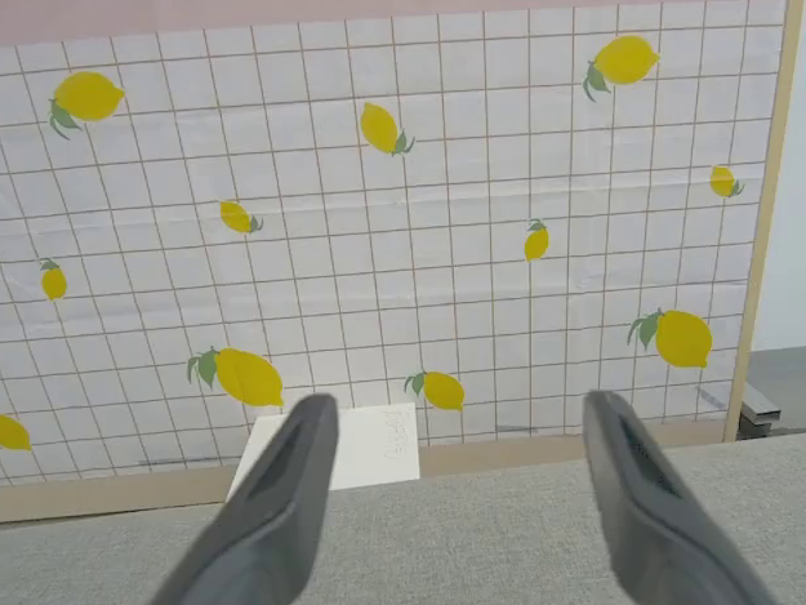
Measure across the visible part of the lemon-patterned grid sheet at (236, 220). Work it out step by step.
Real span ≈ 47.3 cm
Edge pixels: (220, 27), (253, 418)
Span in the image = √((253 - 220)² + (418 - 27)²) = 392 px
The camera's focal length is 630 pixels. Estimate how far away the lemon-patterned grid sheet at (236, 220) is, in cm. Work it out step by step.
Distance = focal length × real span / span in the image = 630 × 47.3 / 392 = 76.0 cm
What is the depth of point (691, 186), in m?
0.775
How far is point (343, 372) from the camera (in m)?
0.845
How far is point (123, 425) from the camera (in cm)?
85.1
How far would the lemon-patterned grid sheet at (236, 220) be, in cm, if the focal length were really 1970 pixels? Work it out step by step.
Distance = focal length × real span / span in the image = 1970 × 47.3 / 392 = 237.7 cm
